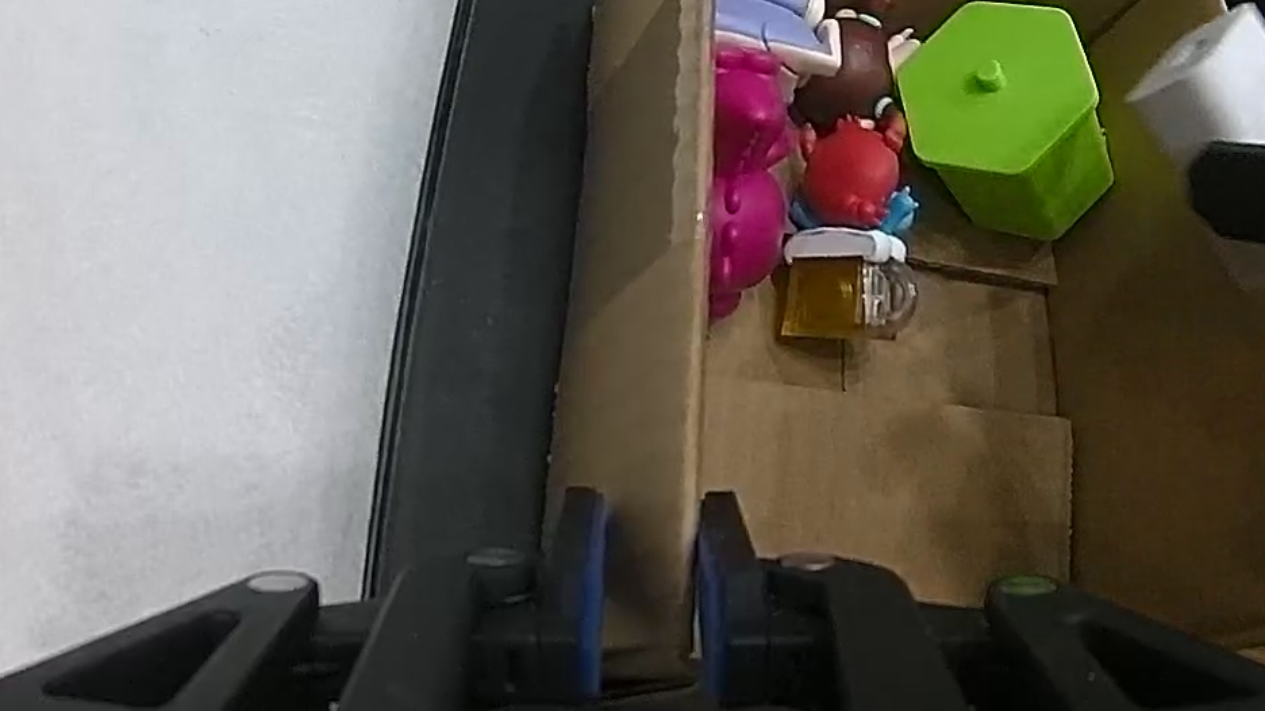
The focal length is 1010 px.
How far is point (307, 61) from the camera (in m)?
0.267
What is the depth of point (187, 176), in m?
0.244
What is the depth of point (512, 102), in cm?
28.2
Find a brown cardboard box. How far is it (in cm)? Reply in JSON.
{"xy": [1110, 425], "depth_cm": 26.7}
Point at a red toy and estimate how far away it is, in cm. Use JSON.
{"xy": [854, 169], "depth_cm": 26.3}
